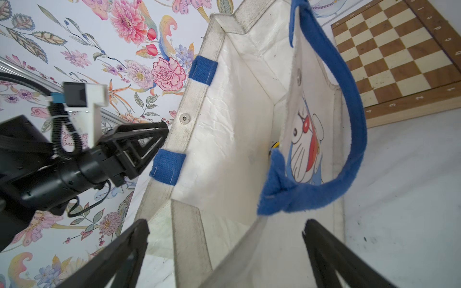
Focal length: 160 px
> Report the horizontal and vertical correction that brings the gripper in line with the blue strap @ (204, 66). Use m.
0.034 to the left / 0.069 up
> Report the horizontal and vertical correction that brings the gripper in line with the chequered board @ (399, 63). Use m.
0.259 to the right / 0.074 up
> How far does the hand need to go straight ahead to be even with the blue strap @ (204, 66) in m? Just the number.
0.202
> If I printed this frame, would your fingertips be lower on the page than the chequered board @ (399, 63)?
yes
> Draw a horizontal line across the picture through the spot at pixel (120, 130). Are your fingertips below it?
yes
